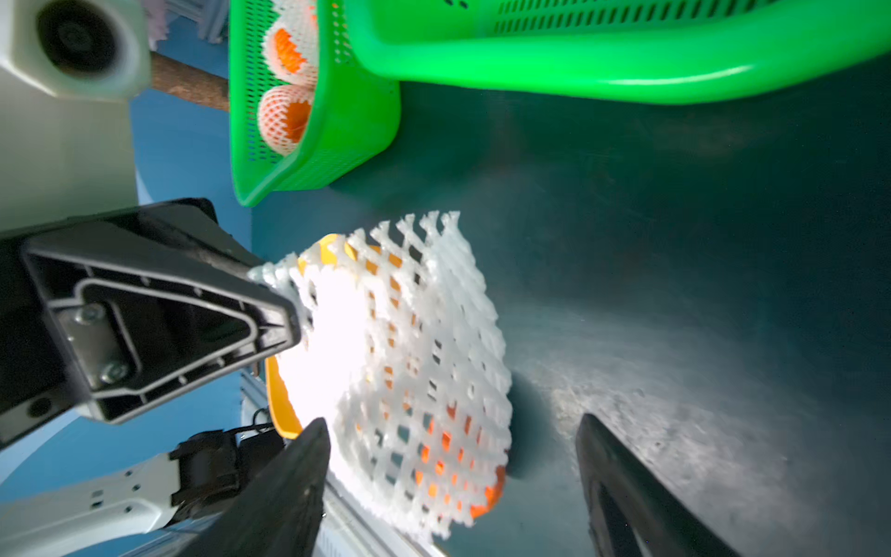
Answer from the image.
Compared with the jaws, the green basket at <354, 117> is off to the left.
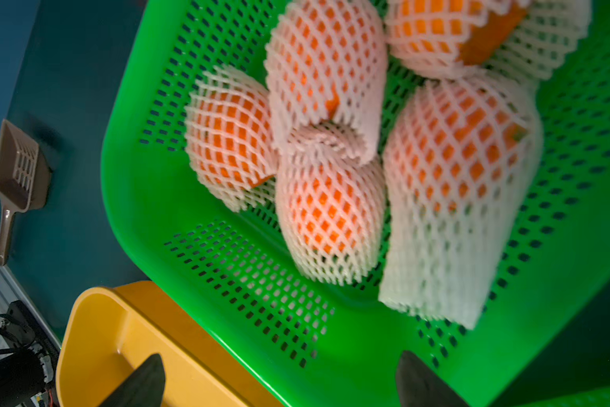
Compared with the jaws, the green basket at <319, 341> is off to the right.
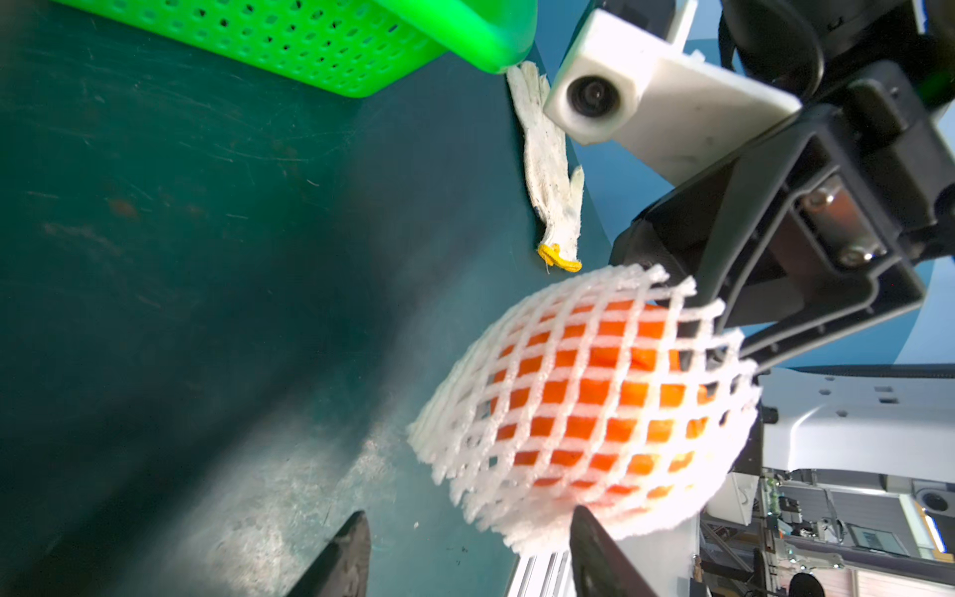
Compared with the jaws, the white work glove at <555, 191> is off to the right.
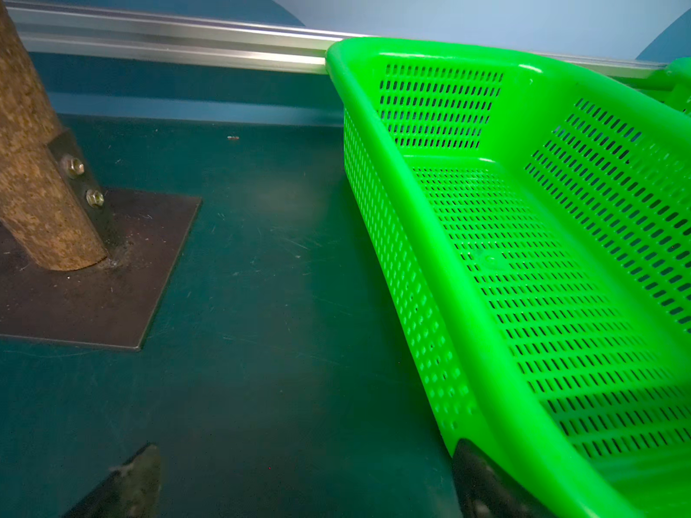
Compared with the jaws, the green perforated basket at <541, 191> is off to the right.
